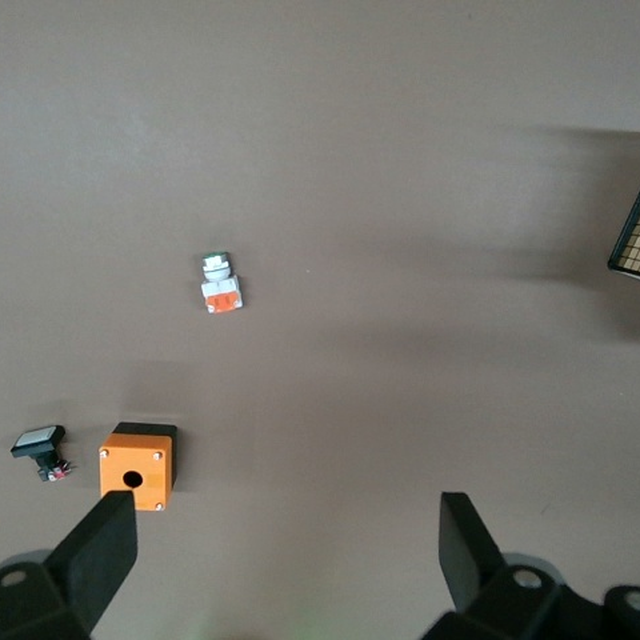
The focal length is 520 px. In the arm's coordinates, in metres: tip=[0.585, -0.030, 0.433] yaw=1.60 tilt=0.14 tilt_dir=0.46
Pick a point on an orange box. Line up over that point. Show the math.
Orange box: pixel (136, 456)
Where the gripper would land: (288, 299)
Gap right in the image ≈ -0.172 m
Gap up in the image ≈ -0.160 m
Image right, in the arm's axes = (cos(yaw), sin(yaw)) = (cos(1.60), sin(1.60)) = (-0.029, 1.000)
Image up, in the arm's axes = (-sin(yaw), cos(yaw)) = (-1.000, -0.029)
Move = gap right * image right + gap up * image up = -0.172 * (-0.029, 1.000) + (-0.160) * (-1.000, -0.029) = (0.165, -0.167) m
New position = tip + move = (0.585, -0.030) + (0.165, -0.167) = (0.750, -0.197) m
Distance to move = sqrt(0.165^2 + (-0.167)^2) = 0.235 m
Lined up before the move (within 0.02 m)? 0.235 >= 0.02, so no
